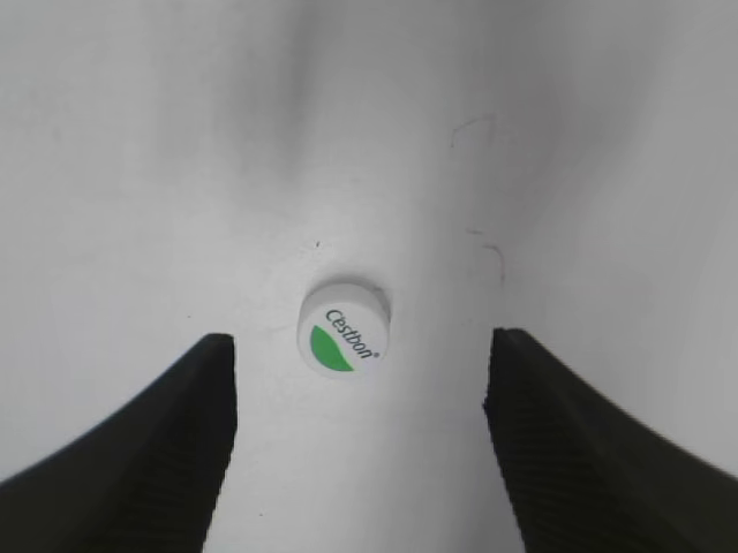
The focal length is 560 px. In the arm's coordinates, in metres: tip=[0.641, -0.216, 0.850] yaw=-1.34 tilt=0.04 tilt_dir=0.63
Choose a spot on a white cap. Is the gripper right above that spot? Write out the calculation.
White cap: at (344, 319)
Spot straight below the gripper: (365, 251)
Error right in the image ≈ -0.007 m
Error up in the image ≈ -0.018 m
Image right, in the arm's axes = (cos(yaw), sin(yaw)) = (cos(-1.34), sin(-1.34)) = (0.229, -0.973)
Image up, in the arm's axes = (-sin(yaw), cos(yaw)) = (0.973, 0.229)
Move = error right × image right + error up × image up = -0.007 × (0.229, -0.973) + (-0.018) × (0.973, 0.229) = (-0.019, 0.003) m
Target = tip + move = (0.641, -0.216) + (-0.019, 0.003) = (0.622, -0.213) m
Distance to move = √((-0.019)² + 0.003²) = 0.019 m
Lined up (within 0.02 m)? 0.019 < 0.02, so yes
